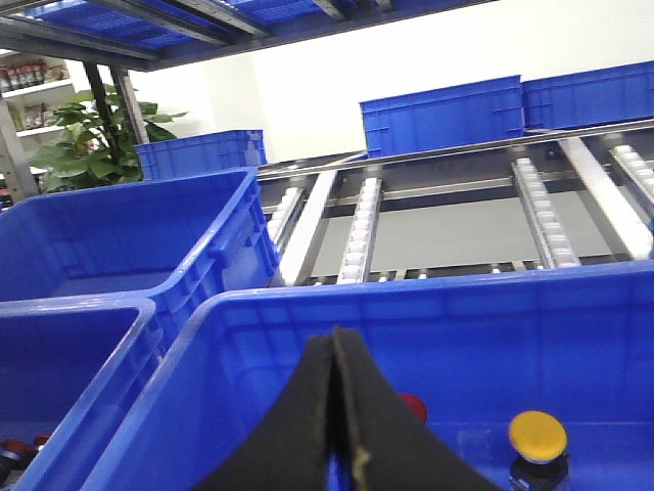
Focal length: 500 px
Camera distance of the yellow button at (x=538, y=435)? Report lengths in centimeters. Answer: 36.4
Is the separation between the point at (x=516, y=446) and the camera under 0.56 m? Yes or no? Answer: Yes
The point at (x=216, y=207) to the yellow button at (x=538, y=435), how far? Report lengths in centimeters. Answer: 56.8
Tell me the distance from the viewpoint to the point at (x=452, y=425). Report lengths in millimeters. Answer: 473
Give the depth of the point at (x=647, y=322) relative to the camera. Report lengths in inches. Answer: 15.2
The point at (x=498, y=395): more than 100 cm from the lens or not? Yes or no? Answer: No
